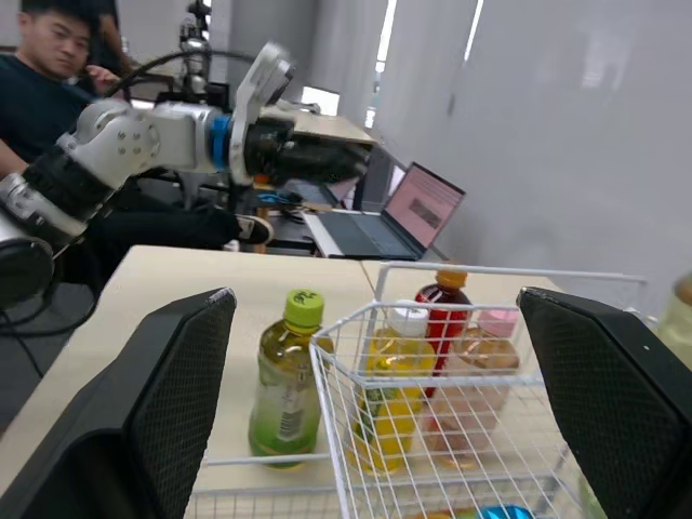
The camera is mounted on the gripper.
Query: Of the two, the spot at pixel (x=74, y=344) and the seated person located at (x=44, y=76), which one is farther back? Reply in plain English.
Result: In this photo, of the spot at pixel (x=74, y=344) and the seated person located at (x=44, y=76), the more distant one is the seated person located at (x=44, y=76).
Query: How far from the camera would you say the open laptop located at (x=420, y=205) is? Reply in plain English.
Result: The depth of the open laptop located at (x=420, y=205) is 1145 mm.
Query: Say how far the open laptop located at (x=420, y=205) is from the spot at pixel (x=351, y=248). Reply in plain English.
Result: From the open laptop located at (x=420, y=205) to the spot at pixel (x=351, y=248) it is 232 mm.
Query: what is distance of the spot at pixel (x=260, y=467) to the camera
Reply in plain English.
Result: The range from the camera to the spot at pixel (x=260, y=467) is 356 mm.
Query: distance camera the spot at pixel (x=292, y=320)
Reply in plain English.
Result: The estimated depth of the spot at pixel (x=292, y=320) from the camera is 320 mm.
